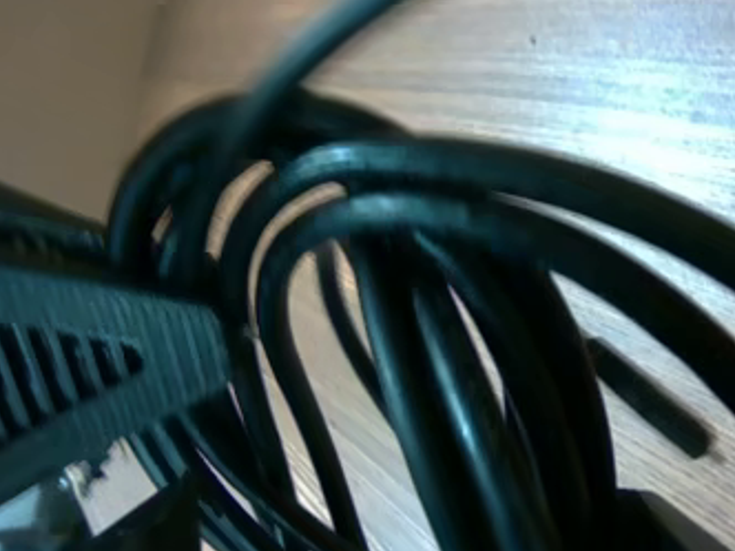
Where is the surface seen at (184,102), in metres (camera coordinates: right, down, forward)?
(-0.194, -0.186, 0.780)

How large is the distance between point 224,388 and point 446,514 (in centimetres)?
4.9

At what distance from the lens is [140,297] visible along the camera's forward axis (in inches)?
4.61

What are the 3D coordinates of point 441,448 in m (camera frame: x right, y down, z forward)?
(0.010, 0.022, 0.092)

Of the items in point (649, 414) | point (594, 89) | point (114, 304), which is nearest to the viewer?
point (114, 304)

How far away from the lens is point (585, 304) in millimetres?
331

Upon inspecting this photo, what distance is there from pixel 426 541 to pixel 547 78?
258 mm

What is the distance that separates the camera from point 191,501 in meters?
0.094

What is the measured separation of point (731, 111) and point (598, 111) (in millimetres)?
67

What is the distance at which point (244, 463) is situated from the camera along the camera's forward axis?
131 millimetres

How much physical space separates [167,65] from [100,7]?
0.104 m

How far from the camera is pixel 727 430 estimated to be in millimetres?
270

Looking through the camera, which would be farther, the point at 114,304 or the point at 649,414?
the point at 649,414

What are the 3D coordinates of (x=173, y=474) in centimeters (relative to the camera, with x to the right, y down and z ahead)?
(-3.6, 3.7, 13.6)

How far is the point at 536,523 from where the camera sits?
90mm

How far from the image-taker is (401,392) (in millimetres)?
93

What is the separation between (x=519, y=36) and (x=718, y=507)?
25.5 cm

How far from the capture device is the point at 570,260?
85 millimetres

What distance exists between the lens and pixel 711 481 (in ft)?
0.895

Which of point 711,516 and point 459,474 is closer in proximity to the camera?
point 459,474

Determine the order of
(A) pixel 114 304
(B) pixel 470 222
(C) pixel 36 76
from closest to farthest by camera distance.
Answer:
(B) pixel 470 222, (A) pixel 114 304, (C) pixel 36 76

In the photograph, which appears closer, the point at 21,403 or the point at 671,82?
the point at 21,403

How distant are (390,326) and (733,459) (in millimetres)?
230
